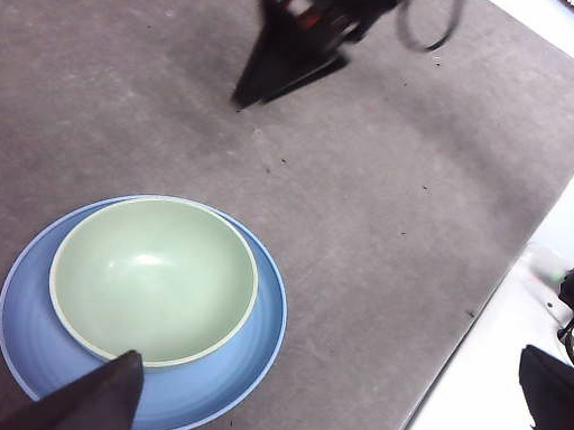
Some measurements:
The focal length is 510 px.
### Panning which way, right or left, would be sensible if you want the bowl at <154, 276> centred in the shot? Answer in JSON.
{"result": "left"}

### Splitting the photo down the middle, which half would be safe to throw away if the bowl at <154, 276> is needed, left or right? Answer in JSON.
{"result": "right"}

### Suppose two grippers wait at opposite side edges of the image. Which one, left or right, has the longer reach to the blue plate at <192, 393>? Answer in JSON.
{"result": "right"}

